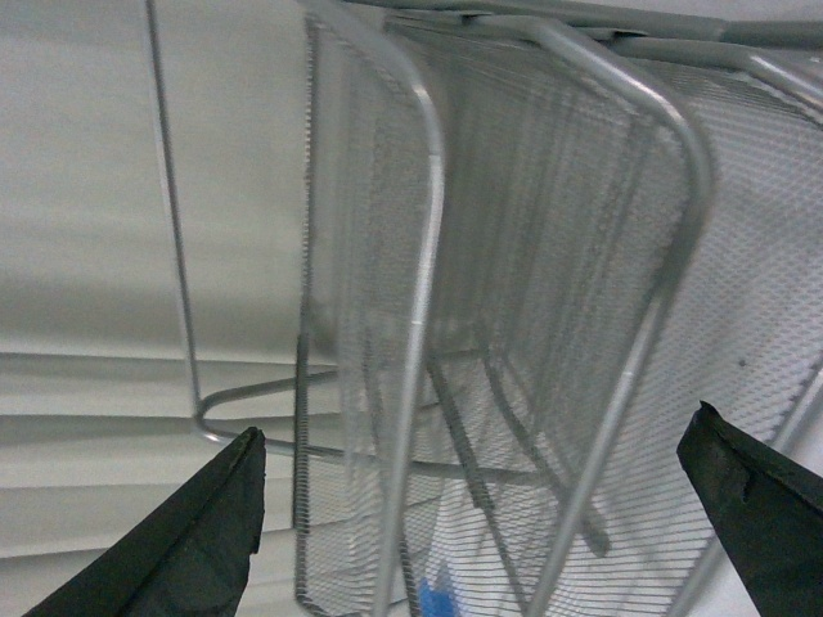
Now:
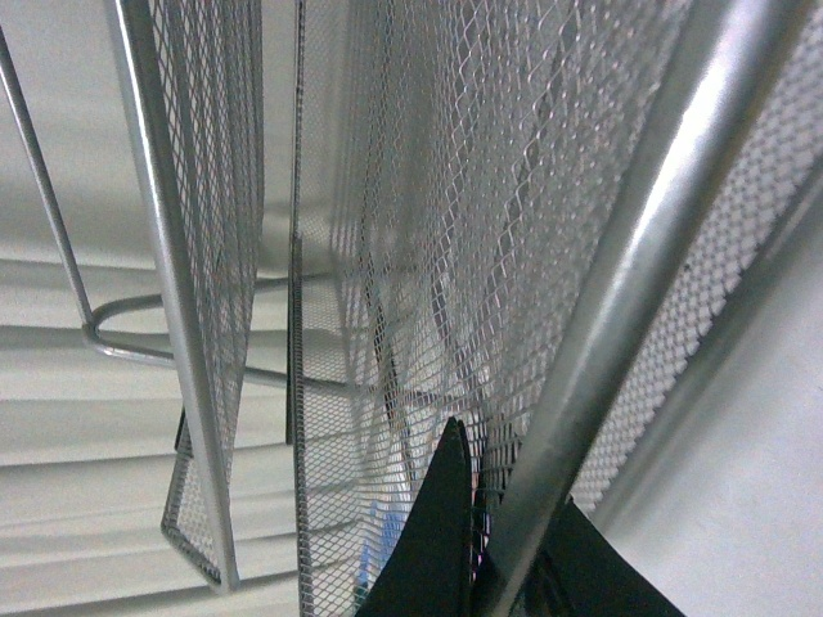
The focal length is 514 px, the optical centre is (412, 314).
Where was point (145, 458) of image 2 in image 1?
hidden
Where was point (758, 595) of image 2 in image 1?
out of view
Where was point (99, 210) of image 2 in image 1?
[196, 308]
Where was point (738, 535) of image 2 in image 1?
out of view
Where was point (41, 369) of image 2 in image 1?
[132, 454]
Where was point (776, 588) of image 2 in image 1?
out of view
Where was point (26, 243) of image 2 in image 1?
[134, 340]
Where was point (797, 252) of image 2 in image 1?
out of view
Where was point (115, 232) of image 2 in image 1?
[208, 326]
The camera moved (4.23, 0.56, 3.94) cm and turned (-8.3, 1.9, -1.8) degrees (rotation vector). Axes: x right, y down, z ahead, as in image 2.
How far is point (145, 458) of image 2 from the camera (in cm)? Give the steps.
Same point in image 1: hidden, so can't triangulate
Depth by eye ~ 58.0 cm
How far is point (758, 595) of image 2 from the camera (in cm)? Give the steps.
Same point in image 1: out of view, so can't triangulate
Depth by eye ~ 15.3 cm
